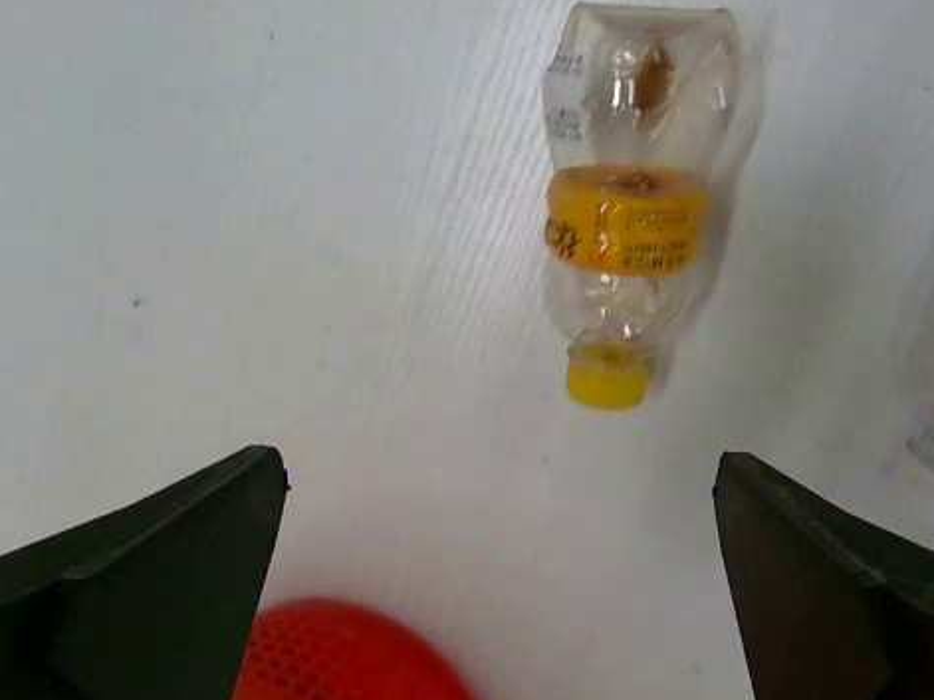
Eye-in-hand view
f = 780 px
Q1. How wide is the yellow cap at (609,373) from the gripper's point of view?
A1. Around 3 cm.

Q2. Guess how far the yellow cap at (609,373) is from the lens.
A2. Around 30 cm.

